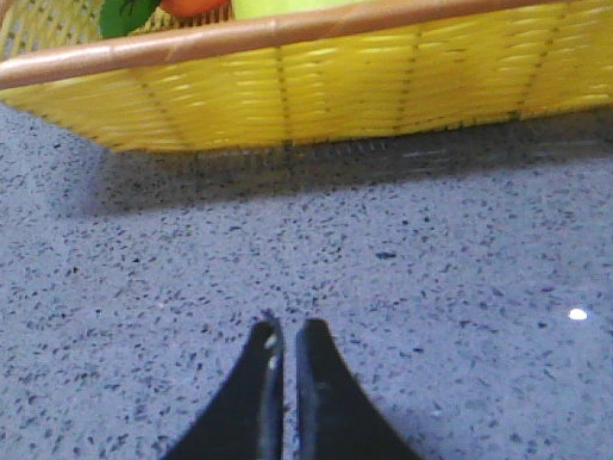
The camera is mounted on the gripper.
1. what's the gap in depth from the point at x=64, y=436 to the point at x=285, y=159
9 cm
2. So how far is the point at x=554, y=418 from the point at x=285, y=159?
14 cm
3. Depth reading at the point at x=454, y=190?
22 cm
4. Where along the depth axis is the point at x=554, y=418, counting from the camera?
15 cm
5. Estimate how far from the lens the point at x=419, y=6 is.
17 cm
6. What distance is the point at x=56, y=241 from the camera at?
21 cm
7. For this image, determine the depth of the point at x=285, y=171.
23 cm
